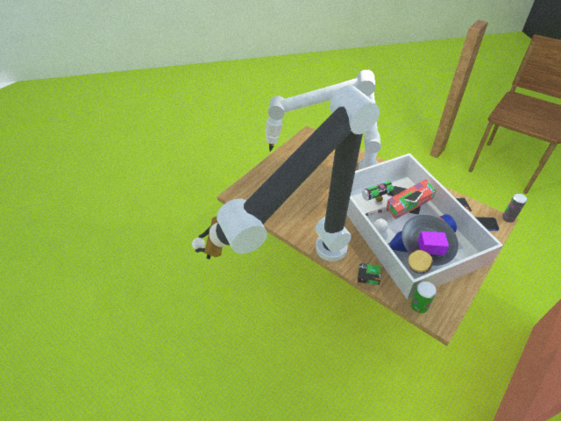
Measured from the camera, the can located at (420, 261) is 1.42 m away.
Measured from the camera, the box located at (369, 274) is 1.51 m away.
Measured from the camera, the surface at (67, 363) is 2.01 m away.
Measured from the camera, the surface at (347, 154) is 1.22 m away.
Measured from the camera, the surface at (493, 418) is 1.74 m away.
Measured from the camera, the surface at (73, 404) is 1.87 m away.
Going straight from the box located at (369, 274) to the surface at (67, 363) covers 1.65 m.
